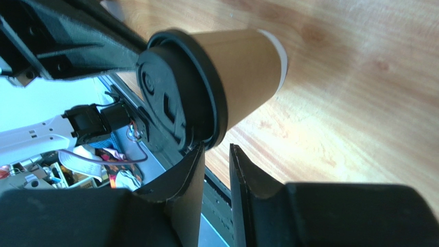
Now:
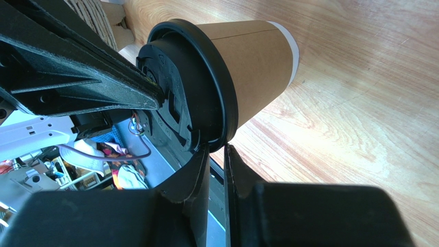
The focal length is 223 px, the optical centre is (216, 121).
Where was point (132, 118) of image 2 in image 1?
[130, 125]
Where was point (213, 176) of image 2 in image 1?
[205, 181]
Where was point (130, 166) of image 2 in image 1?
[127, 172]
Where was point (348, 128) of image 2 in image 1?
[314, 138]
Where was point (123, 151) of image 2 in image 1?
[121, 156]
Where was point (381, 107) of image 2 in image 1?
[337, 121]
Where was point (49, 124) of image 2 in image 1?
[50, 129]
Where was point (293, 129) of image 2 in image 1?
[271, 138]
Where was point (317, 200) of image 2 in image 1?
on the gripper
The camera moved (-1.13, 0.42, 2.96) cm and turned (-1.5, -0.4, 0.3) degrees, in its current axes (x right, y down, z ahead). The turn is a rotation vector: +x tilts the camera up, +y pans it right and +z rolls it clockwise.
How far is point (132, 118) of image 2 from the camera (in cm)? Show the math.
Match in image 1: (130, 125)
Lens distortion: small
Corrected for the turn = (130, 125) rotated by (1.5, 0.4, -0.3) degrees = (132, 120)
Shift in y = 120 - 118 = 2 px, too small to triangulate
Depth ≈ 57.8 cm
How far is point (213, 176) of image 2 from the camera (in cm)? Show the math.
Match in image 1: (205, 181)
Lens distortion: small
Corrected for the turn = (205, 181) rotated by (1.5, 0.4, -0.3) degrees = (207, 175)
Shift in x = 207 - 213 = -6 px, too small to triangulate
Depth ≈ 38.5 cm
